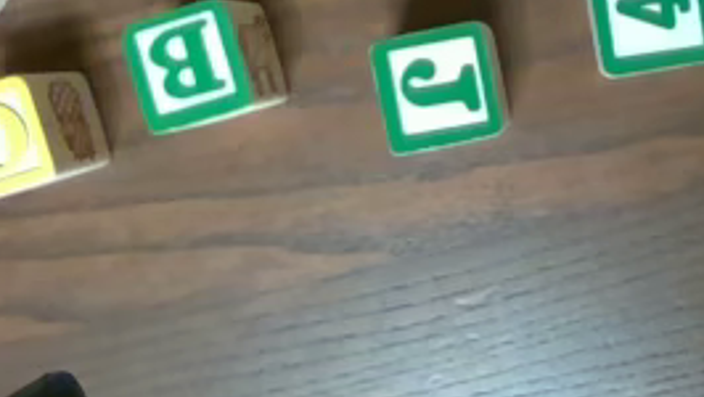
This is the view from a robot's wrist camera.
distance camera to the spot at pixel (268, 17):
25.8 cm
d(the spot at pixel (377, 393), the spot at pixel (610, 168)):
9.8 cm
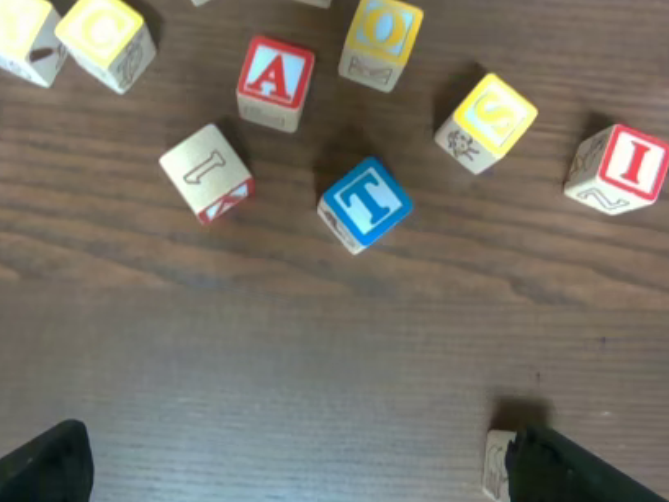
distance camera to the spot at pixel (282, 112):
24.3 cm
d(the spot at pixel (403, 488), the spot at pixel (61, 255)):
19.7 cm
